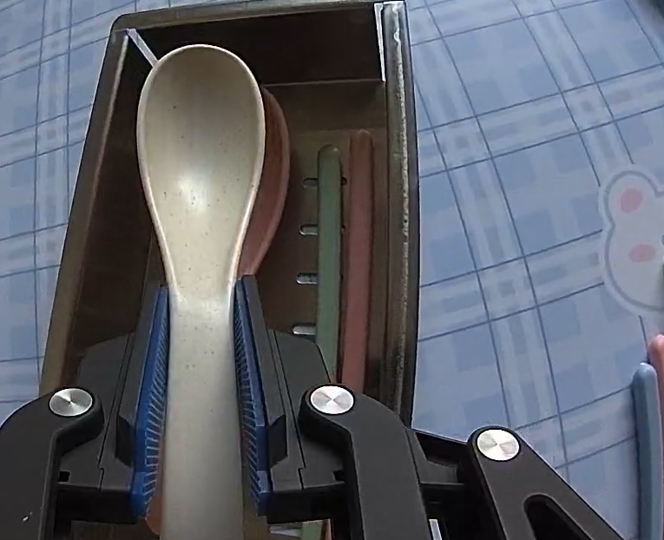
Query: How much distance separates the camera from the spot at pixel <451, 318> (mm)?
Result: 162 millimetres
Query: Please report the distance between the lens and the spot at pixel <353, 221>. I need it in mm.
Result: 167 millimetres
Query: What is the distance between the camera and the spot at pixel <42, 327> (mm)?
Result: 176 millimetres
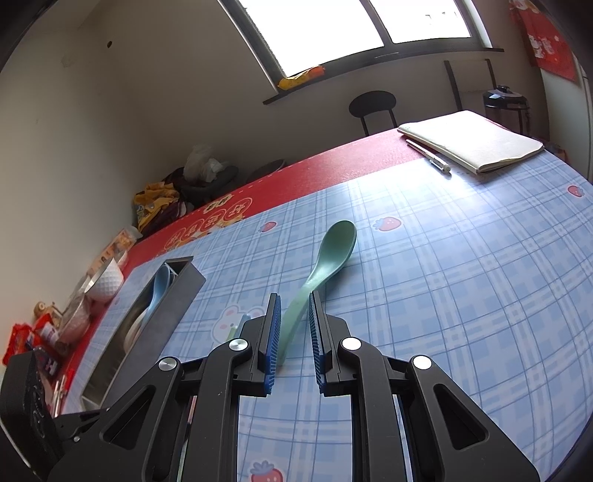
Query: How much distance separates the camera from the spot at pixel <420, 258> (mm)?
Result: 174 millimetres
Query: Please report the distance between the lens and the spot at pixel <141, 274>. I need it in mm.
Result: 480 millimetres
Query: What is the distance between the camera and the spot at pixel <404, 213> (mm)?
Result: 227 millimetres
